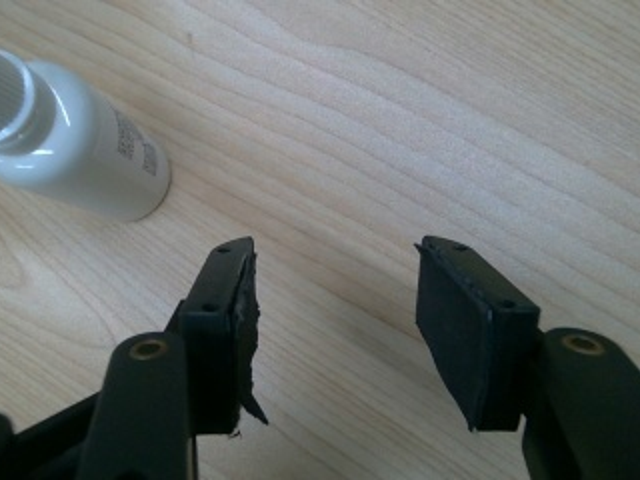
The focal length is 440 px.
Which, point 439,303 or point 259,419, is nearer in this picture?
point 439,303

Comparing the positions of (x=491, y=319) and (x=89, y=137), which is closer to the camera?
(x=491, y=319)

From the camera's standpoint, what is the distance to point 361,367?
0.136 metres

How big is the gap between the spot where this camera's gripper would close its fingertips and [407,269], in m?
0.035

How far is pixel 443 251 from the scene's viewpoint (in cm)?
9.4

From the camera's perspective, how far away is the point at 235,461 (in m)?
0.133

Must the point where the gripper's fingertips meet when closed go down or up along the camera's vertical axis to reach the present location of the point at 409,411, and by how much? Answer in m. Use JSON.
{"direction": "down", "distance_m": 0.044}

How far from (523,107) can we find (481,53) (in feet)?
0.075

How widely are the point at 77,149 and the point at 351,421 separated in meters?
0.107

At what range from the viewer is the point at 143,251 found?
0.468 feet

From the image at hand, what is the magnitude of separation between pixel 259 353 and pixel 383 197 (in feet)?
0.210

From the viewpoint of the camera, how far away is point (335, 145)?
5.71 inches

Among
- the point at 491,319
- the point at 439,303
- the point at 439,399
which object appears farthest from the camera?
the point at 439,399

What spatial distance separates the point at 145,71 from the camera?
5.92 inches

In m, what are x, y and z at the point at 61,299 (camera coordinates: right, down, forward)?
(-0.087, 0.020, 0.142)

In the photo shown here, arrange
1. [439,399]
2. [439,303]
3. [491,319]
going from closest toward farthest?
[491,319] < [439,303] < [439,399]

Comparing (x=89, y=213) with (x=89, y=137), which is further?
(x=89, y=213)

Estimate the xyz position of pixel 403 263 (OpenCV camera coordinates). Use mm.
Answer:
(26, 7, 139)

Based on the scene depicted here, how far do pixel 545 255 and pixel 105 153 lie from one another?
0.130 meters

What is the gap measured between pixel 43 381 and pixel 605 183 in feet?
0.632

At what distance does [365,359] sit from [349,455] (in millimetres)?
29

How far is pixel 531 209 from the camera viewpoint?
0.460 ft

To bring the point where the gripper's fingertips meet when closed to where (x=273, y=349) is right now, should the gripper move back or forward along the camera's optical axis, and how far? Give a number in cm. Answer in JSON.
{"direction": "forward", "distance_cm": 2.5}

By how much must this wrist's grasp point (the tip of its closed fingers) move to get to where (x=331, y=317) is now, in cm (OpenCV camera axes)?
(0.0, 1.6, 2.5)

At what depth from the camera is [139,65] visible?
5.94 inches

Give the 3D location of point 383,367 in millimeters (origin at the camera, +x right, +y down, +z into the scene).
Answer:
(19, 39, 135)

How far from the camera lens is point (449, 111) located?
145 millimetres
